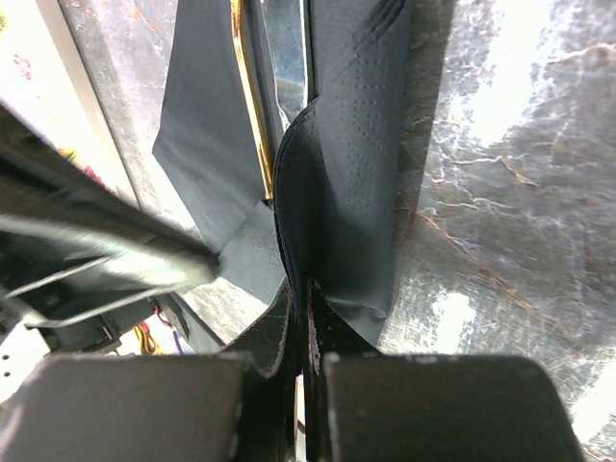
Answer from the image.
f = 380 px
Which has more distance from the camera: the spot at (19, 131) or the spot at (19, 95)? Between the spot at (19, 95) and the spot at (19, 131), the greater distance from the camera belongs to the spot at (19, 95).
Verify: the spot at (86, 303) has smaller depth from the camera than the spot at (566, 65). Write 1 for yes and 0 for no. 0
The spot at (270, 258) to the spot at (19, 131), how far? Between the spot at (270, 258) and the spot at (19, 131), the distance is 111 mm.
